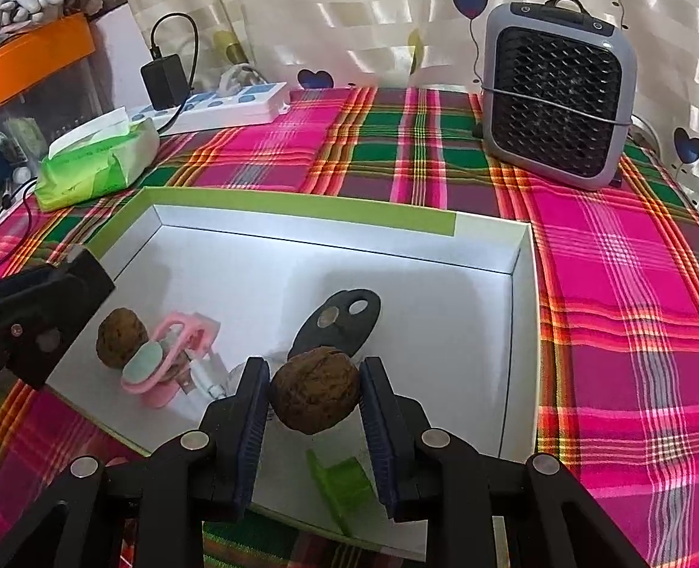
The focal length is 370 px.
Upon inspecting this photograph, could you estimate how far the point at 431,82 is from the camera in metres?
0.40

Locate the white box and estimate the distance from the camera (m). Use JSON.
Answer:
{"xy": [523, 305], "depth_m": 0.155}

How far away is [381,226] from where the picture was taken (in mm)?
191

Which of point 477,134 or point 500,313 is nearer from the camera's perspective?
point 500,313

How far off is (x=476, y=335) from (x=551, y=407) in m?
0.05

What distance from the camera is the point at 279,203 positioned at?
0.20 meters

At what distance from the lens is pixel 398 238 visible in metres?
0.19

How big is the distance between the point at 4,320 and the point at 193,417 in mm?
90

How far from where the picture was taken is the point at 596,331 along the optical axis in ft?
0.53

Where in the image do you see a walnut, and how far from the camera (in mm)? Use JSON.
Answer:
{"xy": [314, 397], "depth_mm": 107}

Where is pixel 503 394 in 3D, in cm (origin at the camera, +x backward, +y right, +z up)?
(-14.5, 6.6, -4.7)

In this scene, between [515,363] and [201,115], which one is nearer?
[515,363]

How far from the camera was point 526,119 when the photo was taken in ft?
0.77

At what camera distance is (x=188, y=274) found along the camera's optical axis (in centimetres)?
20.9

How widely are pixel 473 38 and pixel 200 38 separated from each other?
0.35 m

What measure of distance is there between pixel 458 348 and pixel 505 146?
0.18 m

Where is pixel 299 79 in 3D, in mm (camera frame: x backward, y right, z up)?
(-429, -60, 266)

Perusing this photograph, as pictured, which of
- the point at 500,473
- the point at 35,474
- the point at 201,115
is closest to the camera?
the point at 500,473

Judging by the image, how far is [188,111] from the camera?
0.37m
